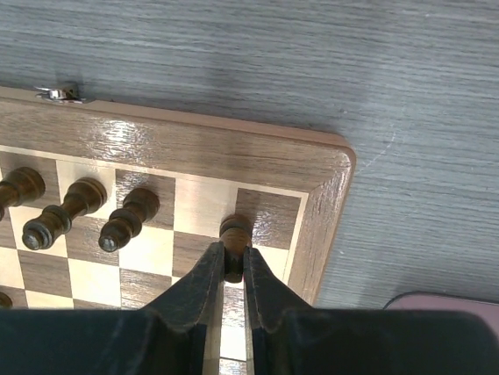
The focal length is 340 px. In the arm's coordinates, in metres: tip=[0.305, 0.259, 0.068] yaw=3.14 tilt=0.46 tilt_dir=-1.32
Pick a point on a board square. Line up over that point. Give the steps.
Board square: at (272, 212)
Where the gripper would land: (238, 234)
Gap right in the image ~ 0.015 m
Gap up in the image ~ 0.006 m
Image right, in the arm's axes = (cos(yaw), sin(yaw)) = (cos(3.14), sin(3.14)) = (-1.000, 0.002)
Image up, in the arm's axes = (-sin(yaw), cos(yaw)) = (-0.002, -1.000)
Move = gap right * image right + gap up * image up = 0.015 * (-1.000, 0.002) + 0.006 * (-0.002, -1.000) = (-0.015, -0.006) m
Goal = tip + move = (0.305, 0.259) + (-0.015, -0.006) = (0.290, 0.253) m
Length of the move = sqrt((-0.015)**2 + (-0.006)**2) = 0.016 m
Lined up before the move (within 0.02 m)? 0.016 < 0.02, so yes
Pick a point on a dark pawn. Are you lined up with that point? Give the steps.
Dark pawn: at (142, 204)
Where the gripper would land: (238, 234)
Gap right in the image ~ -0.046 m
Gap up in the image ~ 0.013 m
Image right, in the arm's axes = (cos(yaw), sin(yaw)) = (cos(3.14), sin(3.14)) = (-1.000, 0.002)
Image up, in the arm's axes = (-sin(yaw), cos(yaw)) = (-0.002, -1.000)
Move = gap right * image right + gap up * image up = -0.046 * (-1.000, 0.002) + 0.013 * (-0.002, -1.000) = (0.046, -0.013) m
Goal = tip + move = (0.305, 0.259) + (0.046, -0.013) = (0.351, 0.246) m
Length of the move = sqrt(0.046**2 + (-0.013)**2) = 0.048 m
Lined up (within 0.02 m)? 0.048 >= 0.02, so no
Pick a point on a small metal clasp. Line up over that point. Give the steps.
Small metal clasp: at (61, 94)
Where the gripper would land: (238, 234)
Gap right in the image ~ -0.089 m
Gap up in the image ~ 0.060 m
Image right, in the arm's axes = (cos(yaw), sin(yaw)) = (cos(3.14), sin(3.14)) = (-1.000, 0.002)
Image up, in the arm's axes = (-sin(yaw), cos(yaw)) = (-0.002, -1.000)
Move = gap right * image right + gap up * image up = -0.089 * (-1.000, 0.002) + 0.060 * (-0.002, -1.000) = (0.089, -0.060) m
Goal = tip + move = (0.305, 0.259) + (0.089, -0.060) = (0.394, 0.199) m
Length of the move = sqrt(0.089**2 + (-0.060)**2) = 0.107 m
Lined up before the move (within 0.02 m)? 0.107 >= 0.02, so no
